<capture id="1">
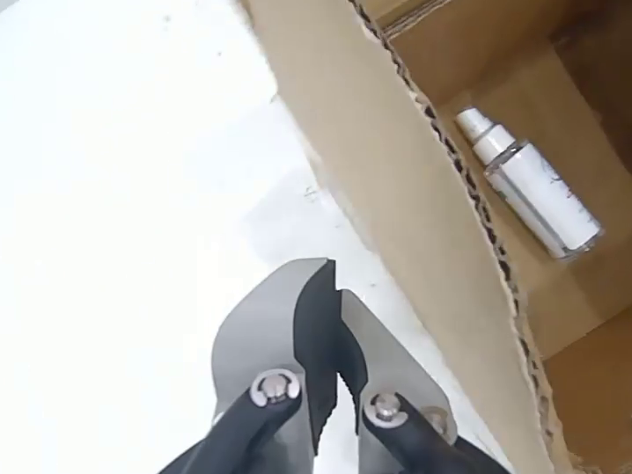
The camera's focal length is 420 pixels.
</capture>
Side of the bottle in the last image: right.
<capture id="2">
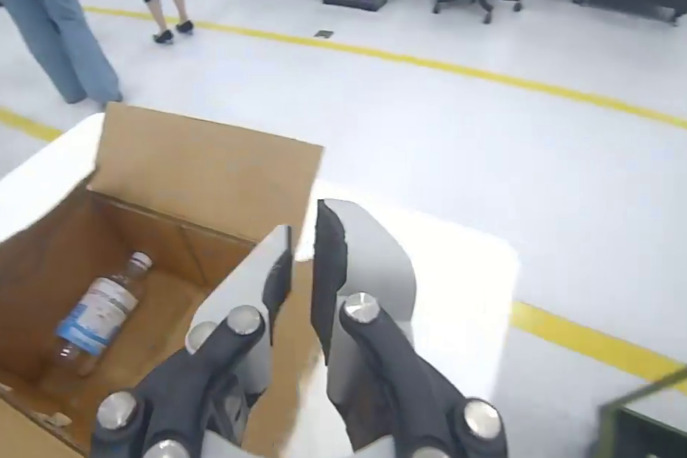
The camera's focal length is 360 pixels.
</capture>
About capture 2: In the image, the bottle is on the left.
